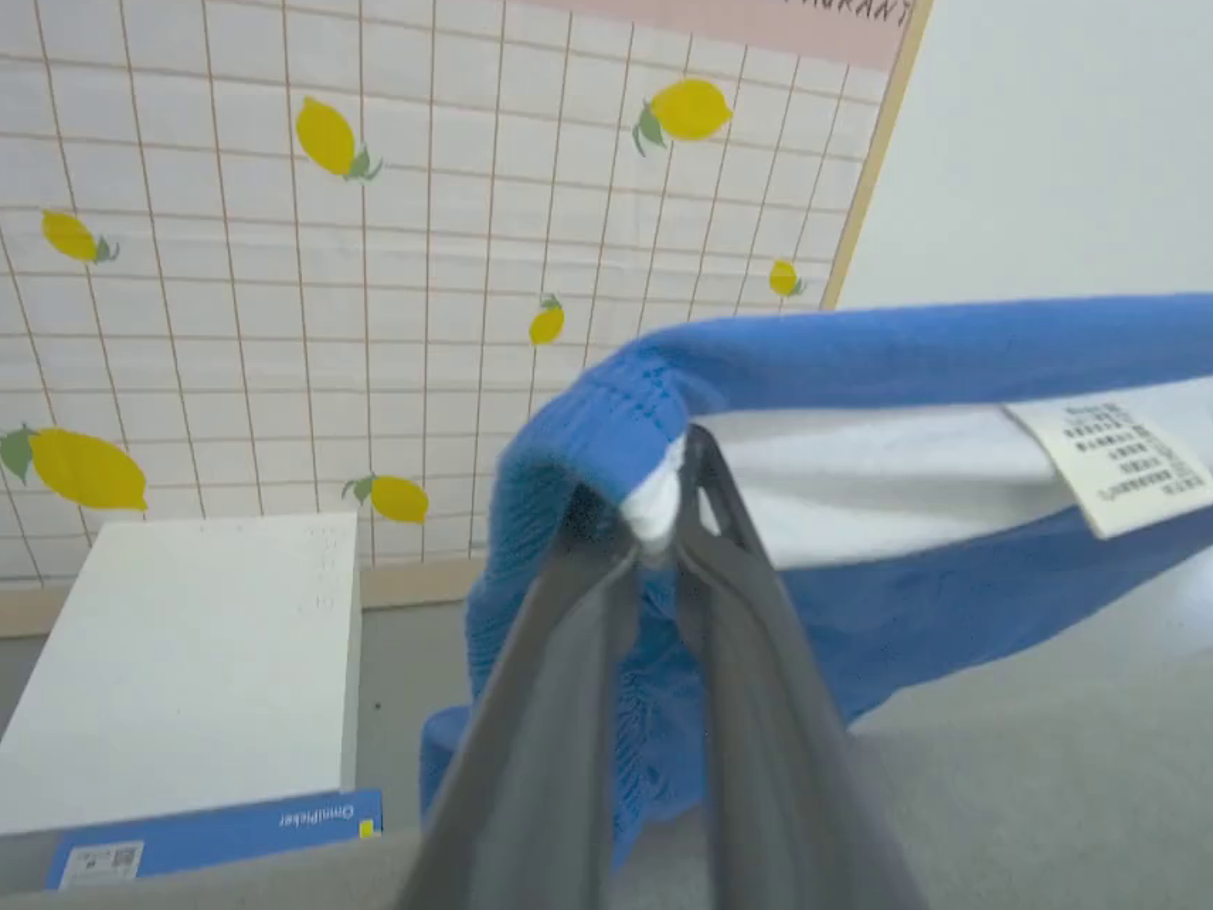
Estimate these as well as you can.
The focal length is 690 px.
(1) Teleop here, how wide is the small white box so I can set the jaws?
Solution: About 23.0 centimeters.
(2) please estimate depth for the small white box
Solution: Depth: 48.4 centimeters.
